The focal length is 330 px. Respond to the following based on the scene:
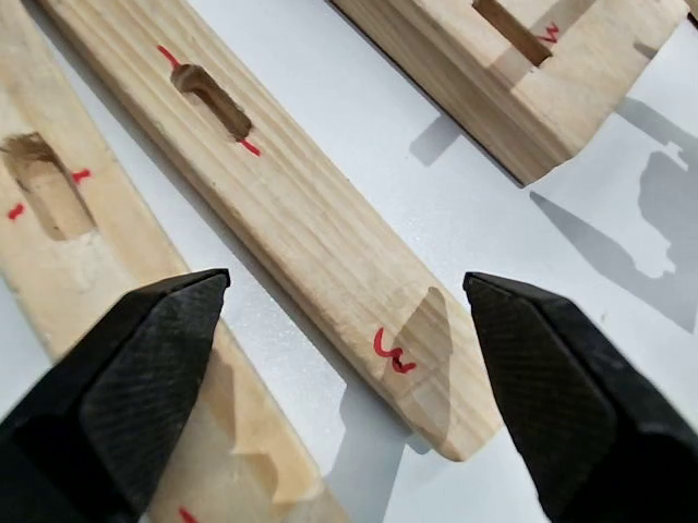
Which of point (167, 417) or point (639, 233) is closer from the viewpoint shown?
point (167, 417)

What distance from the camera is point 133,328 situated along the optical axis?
6.0 centimetres

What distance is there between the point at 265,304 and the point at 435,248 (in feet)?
0.23

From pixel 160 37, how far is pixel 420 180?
0.11m

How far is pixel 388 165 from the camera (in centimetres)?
13.8

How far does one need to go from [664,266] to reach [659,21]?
121 mm

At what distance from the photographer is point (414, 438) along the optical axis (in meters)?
0.11

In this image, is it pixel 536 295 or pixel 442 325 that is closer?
pixel 536 295

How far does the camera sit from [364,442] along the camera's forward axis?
4.29 inches

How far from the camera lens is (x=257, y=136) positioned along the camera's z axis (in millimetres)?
111

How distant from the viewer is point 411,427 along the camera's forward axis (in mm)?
105

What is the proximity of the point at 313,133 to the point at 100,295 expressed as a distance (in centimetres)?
9.3

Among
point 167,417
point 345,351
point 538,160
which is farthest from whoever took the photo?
point 538,160

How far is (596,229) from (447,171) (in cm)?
7.7

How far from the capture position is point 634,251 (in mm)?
157

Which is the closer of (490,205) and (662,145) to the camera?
(490,205)

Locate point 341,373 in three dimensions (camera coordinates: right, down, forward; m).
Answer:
(-0.002, 0.035, 0.113)

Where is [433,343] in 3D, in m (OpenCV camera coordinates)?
(0.028, 0.024, 0.108)

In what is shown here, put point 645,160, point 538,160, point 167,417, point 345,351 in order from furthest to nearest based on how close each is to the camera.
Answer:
point 645,160 → point 538,160 → point 345,351 → point 167,417

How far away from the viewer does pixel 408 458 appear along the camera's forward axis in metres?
0.11

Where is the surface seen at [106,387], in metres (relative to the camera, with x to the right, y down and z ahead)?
(-0.039, 0.019, 0.054)

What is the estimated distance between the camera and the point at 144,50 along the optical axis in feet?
0.36
